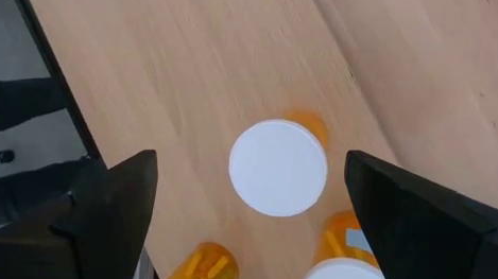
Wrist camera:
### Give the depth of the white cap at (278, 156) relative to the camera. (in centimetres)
15.5 cm.

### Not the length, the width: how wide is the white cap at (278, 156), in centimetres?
4.4 cm.

